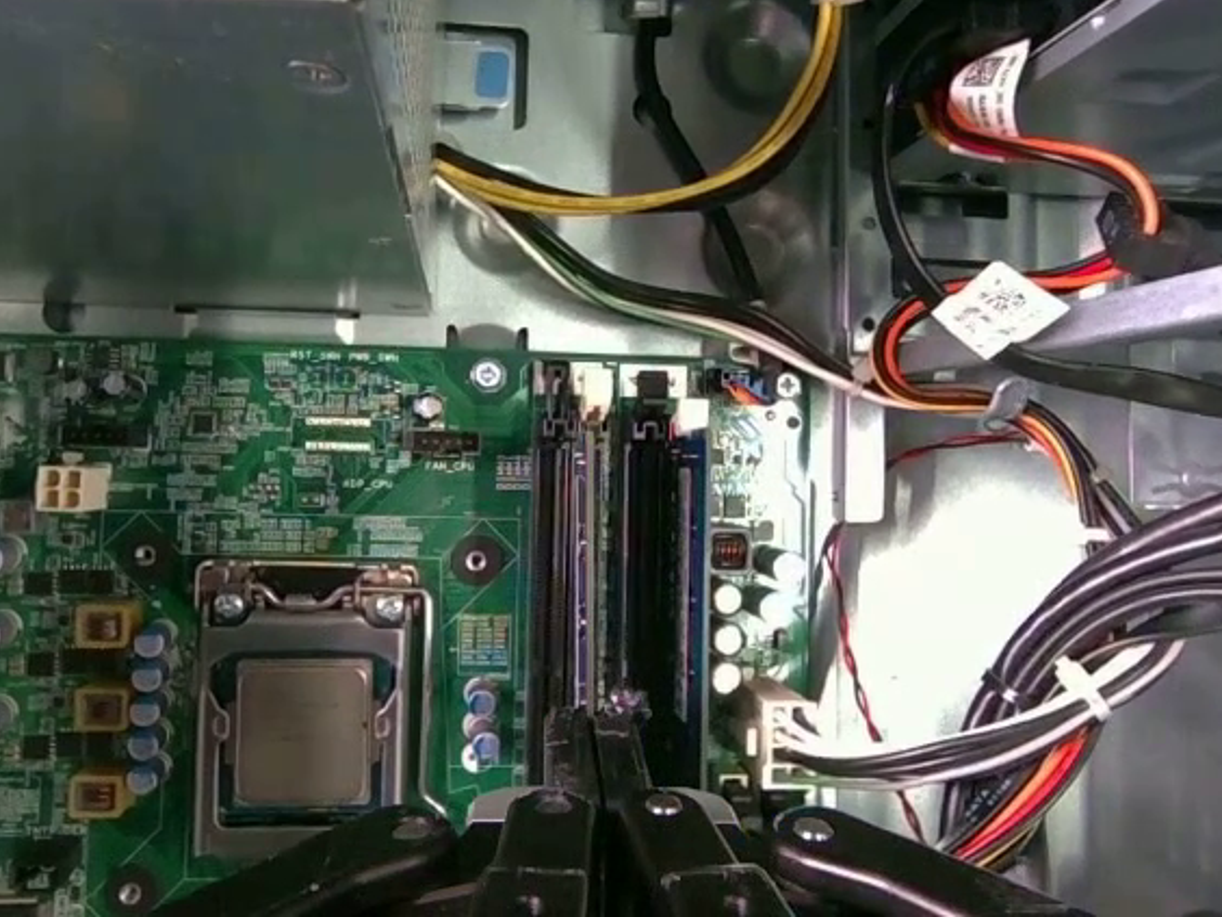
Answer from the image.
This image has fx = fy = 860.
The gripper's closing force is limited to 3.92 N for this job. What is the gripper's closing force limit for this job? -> 3.92 N
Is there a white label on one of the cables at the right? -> Yes, there is.
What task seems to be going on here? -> A gripper appears to be working on the memory modules inside an open desktop computer.
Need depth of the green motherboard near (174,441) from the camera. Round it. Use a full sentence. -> The scene depth at the green motherboard near (174,441) is 20 centimetres.
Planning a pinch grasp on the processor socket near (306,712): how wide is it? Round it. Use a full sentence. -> The processor socket near (306,712) is approximately 3 centimetres in width.
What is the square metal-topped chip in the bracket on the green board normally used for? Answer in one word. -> Computing
